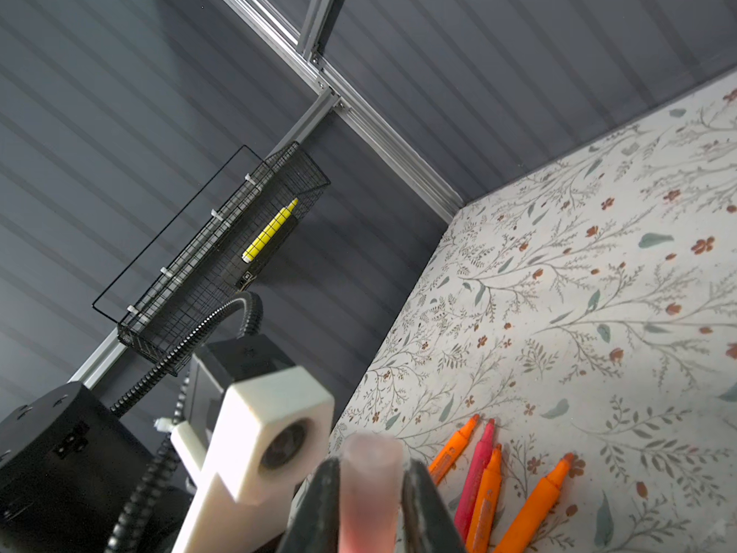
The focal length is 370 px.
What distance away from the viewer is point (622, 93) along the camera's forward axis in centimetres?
51.3

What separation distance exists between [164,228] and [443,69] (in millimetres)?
552

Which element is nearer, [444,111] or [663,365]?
[663,365]

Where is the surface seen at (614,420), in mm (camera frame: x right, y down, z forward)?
(183, 101, 274)

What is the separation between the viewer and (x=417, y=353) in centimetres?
58.9

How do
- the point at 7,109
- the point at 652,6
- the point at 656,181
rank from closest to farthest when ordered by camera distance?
the point at 656,181 → the point at 652,6 → the point at 7,109

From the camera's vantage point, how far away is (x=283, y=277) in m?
0.72

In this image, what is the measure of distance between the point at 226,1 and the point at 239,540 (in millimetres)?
900

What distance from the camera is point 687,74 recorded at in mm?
454

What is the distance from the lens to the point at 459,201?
2.876ft

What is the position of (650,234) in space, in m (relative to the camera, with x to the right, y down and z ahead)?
(0.273, -0.039, 0.352)

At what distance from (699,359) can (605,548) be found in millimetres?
134

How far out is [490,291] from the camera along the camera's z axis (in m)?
0.52

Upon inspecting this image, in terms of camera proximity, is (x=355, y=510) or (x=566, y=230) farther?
(x=566, y=230)

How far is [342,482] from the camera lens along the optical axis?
0.283 ft

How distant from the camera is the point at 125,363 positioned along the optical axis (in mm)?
601

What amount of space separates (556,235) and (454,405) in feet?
0.80

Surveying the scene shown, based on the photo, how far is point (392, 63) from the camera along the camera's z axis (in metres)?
0.69

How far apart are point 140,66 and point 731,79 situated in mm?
867

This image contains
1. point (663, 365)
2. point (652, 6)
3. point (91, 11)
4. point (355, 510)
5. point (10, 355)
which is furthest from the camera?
point (91, 11)

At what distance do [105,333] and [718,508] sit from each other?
2.399 ft

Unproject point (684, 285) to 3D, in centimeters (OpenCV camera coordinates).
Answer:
(25.4, 0.6, 29.2)

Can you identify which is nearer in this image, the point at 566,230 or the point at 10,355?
the point at 566,230
